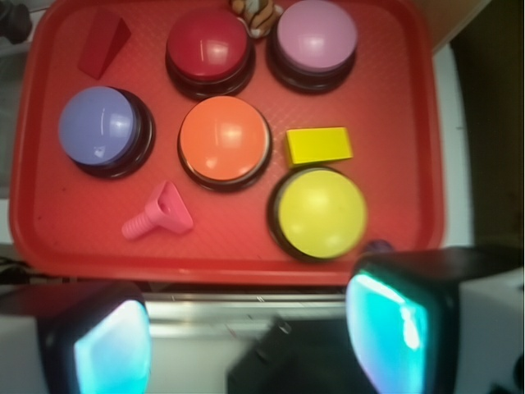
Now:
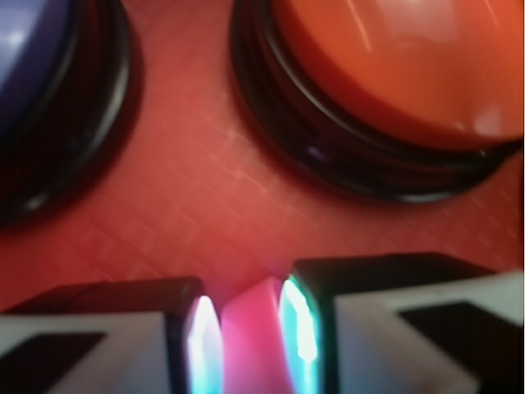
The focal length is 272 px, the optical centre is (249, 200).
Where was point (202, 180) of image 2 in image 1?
[166, 174]
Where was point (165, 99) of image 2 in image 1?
[161, 147]
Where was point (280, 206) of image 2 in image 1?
[186, 186]
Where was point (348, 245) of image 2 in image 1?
[203, 201]
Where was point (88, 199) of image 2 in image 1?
[134, 173]
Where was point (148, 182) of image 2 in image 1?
[151, 171]
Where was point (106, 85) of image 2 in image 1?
[144, 144]
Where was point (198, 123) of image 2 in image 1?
[169, 157]
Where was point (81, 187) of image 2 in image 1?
[132, 169]
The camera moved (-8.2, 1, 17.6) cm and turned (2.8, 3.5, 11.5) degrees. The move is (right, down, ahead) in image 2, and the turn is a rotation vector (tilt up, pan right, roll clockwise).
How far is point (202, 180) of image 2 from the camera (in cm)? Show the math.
Match in image 1: (166, 174)
Lens distortion: small
With the camera's turn undone = (166, 174) rotated by (-2.8, -3.5, -11.5) degrees = (145, 206)
Parallax in x = 145 − 202 = -57 px
Pixels from centre = 145 − 249 = -104 px
Depth = (focal length × move right − pixels from centre × move ahead) / parallax = (272 × (-8.2) − (-104) × 17.6) / (-57) = (-2230.4 − (-1830.4)) / (-57) = -400 / (-57) = 7.0 cm
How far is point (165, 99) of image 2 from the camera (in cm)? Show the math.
Match in image 1: (161, 147)
Lens distortion: small
With the camera's turn undone = (161, 147) rotated by (-2.8, -3.5, -11.5) degrees = (135, 180)
Parallax in y = 180 − 99 = 81 px
Pixels from centre = 180 − 200 = -20 px
Depth = (focal length × move down − pixels from centre × move ahead) / parallax = (272 × 1 − (-20) × 17.6) / 81 = (272 − (-352)) / 81 = 624 / 81 = 7.7 cm
